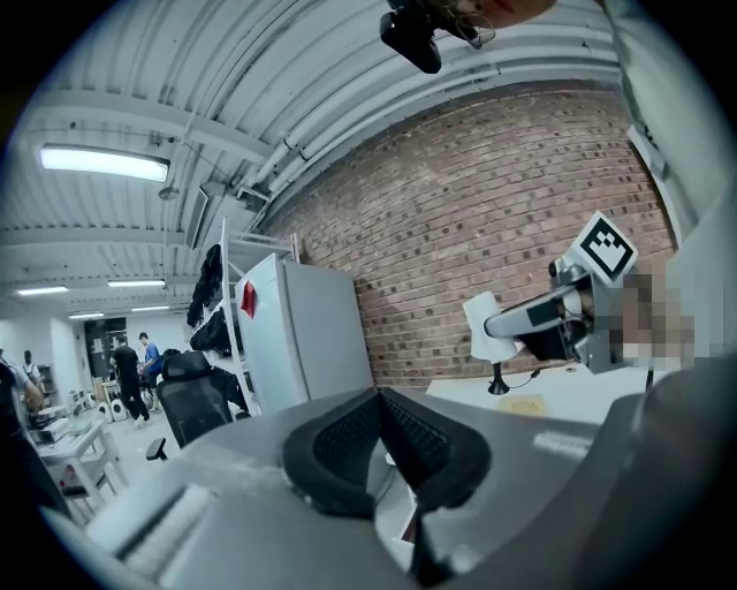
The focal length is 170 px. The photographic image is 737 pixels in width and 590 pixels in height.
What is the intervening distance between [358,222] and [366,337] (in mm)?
806

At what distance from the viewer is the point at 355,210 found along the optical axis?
1197 millimetres

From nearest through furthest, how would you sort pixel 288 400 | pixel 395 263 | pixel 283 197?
pixel 288 400 < pixel 395 263 < pixel 283 197

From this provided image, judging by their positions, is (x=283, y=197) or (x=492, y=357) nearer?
(x=492, y=357)

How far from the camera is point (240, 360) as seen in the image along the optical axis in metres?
0.875

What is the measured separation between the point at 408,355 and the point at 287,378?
685mm

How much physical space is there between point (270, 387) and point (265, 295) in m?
0.478

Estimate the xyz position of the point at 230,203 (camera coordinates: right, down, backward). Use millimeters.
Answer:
(-1540, -1029, -1456)

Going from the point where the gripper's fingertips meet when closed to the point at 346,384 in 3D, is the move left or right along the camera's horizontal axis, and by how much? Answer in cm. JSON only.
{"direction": "left", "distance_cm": 14.7}

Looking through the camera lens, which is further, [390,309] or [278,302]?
[390,309]

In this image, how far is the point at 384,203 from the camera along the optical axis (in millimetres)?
1077

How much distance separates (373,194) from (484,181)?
0.709m

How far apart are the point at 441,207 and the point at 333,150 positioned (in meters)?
1.189

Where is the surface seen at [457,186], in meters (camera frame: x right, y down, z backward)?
(0.490, -0.638, -0.838)

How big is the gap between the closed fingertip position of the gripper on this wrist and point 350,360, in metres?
0.898

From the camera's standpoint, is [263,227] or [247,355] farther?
[263,227]

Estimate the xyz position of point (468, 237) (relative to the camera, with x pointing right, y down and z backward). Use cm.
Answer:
(51.2, -31.7, -83.3)

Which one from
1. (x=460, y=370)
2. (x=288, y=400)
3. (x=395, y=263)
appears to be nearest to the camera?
(x=288, y=400)

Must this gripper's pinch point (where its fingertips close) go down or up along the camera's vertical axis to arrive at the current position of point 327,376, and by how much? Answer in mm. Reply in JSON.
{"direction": "down", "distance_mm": 327}

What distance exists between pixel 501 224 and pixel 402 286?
64.8cm

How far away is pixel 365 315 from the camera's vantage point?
1169 millimetres

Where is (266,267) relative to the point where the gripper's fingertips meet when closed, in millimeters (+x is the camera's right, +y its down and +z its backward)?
(-479, -186, -594)

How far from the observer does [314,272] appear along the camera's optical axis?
84.2 centimetres

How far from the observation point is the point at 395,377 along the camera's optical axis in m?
1.067

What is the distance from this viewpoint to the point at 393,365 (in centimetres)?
107.1

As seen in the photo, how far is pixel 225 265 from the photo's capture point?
913 mm

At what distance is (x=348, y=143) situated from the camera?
1207mm
